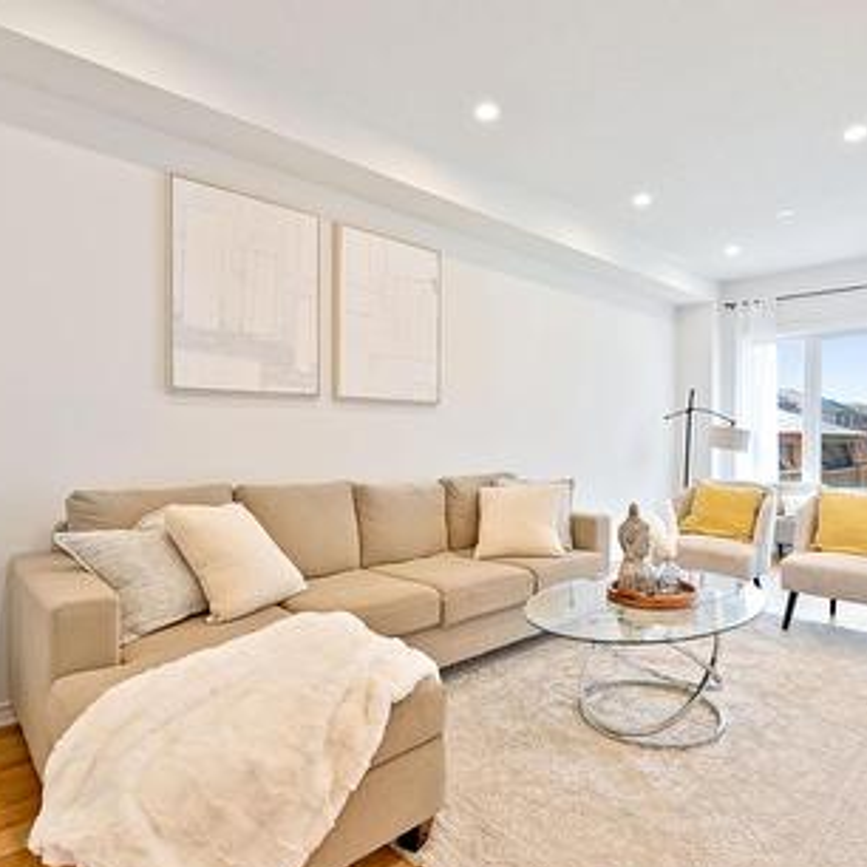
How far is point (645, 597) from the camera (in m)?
2.463
